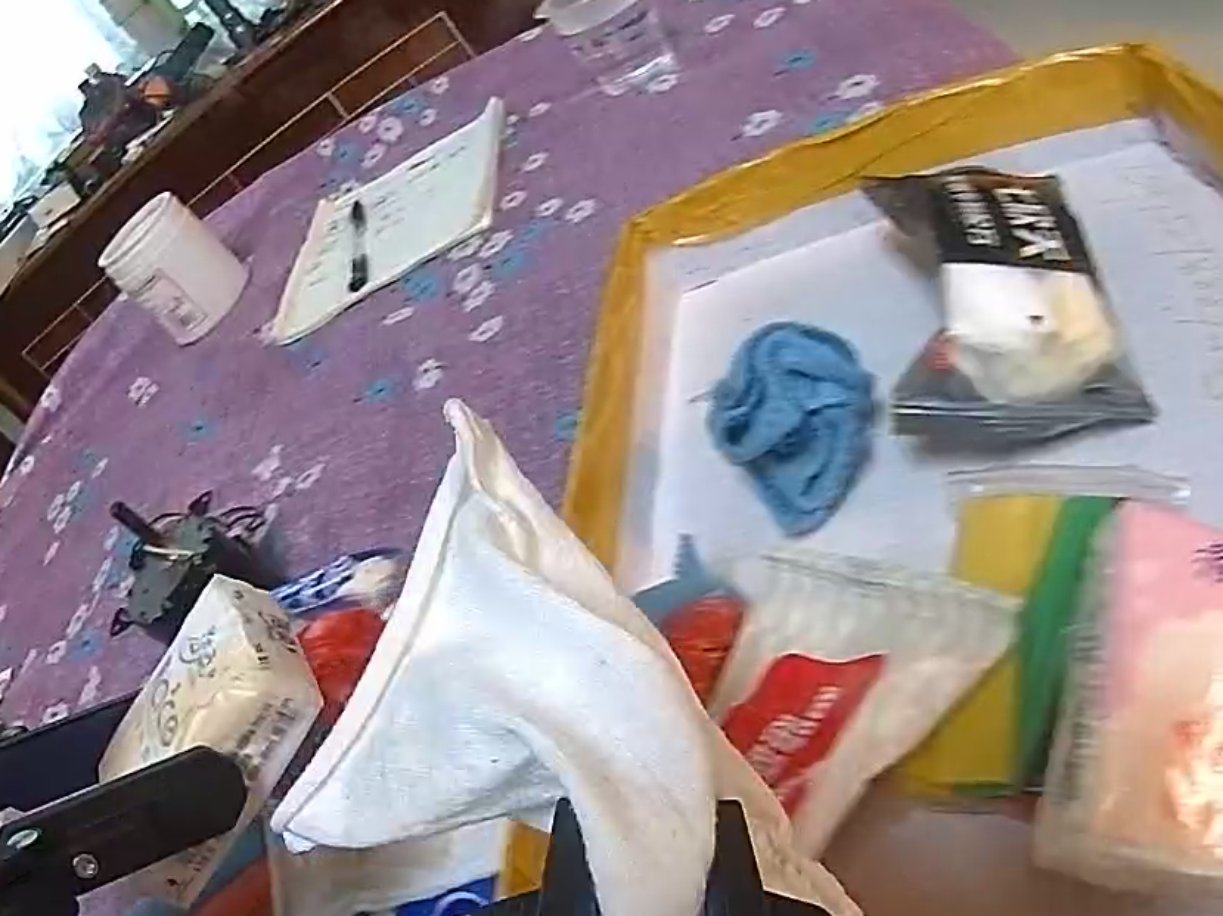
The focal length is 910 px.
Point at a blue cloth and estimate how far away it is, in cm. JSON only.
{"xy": [791, 418], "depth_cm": 25.1}
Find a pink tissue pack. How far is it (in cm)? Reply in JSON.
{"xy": [1183, 751], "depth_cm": 14.3}
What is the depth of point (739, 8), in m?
0.537
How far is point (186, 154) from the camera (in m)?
1.142
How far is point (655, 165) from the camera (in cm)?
45.3
